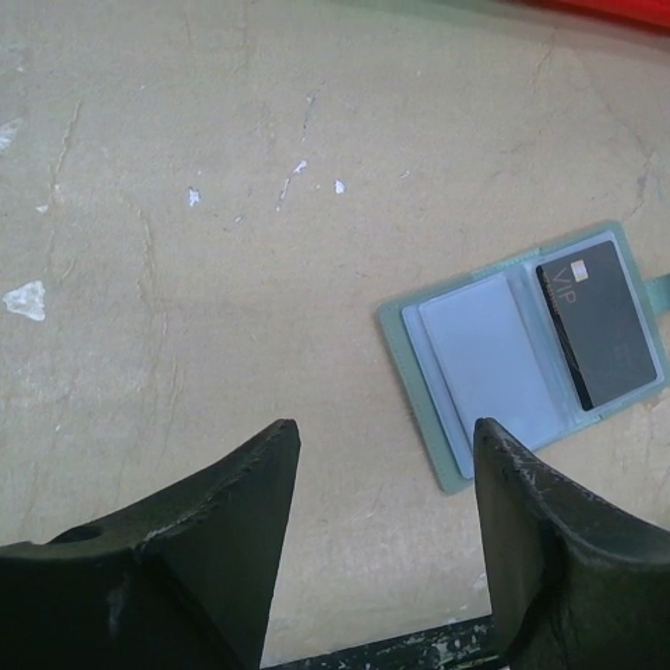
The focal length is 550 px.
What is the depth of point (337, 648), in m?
0.263
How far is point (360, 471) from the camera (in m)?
0.273
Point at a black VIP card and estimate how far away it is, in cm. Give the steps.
Pixel: (585, 289)
Edges: (573, 254), (621, 395)
Span in pixels = √((621 - 573)² + (395 - 254)²) = 149 px
Actual span ≈ 8.5 cm
Distance = focal length · actual span / span in pixels = 550 · 8.5 / 149 = 31.4 cm
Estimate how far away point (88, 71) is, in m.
0.251
